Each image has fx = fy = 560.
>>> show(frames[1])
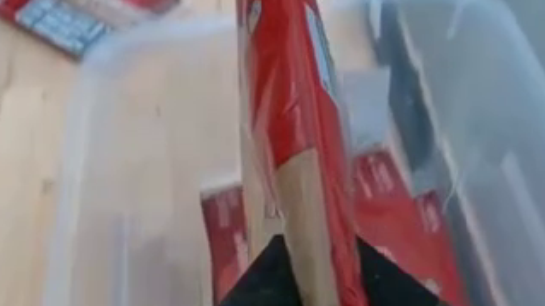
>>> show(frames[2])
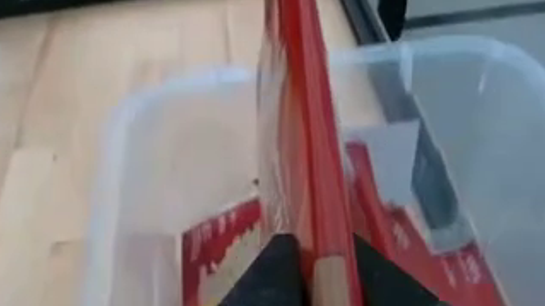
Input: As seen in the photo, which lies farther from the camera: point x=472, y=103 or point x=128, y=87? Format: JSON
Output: {"value": "point x=128, y=87"}
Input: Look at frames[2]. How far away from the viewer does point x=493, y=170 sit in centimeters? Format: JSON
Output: {"value_cm": 26.6}
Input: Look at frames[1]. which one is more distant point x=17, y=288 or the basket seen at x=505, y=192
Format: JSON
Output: {"value": "point x=17, y=288"}
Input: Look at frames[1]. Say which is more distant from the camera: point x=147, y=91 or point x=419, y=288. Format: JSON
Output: {"value": "point x=147, y=91"}
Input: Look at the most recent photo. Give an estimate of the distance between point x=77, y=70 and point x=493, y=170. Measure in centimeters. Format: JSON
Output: {"value_cm": 39.1}
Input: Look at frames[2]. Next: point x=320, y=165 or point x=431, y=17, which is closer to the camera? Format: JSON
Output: {"value": "point x=320, y=165"}
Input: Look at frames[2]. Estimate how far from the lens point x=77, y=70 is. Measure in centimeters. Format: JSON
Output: {"value_cm": 51.6}
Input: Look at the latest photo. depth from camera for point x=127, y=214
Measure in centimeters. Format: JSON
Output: {"value_cm": 21.1}
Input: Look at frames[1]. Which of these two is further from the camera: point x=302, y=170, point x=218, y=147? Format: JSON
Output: {"value": "point x=218, y=147"}
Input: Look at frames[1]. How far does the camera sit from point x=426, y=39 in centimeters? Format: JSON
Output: {"value_cm": 24.4}
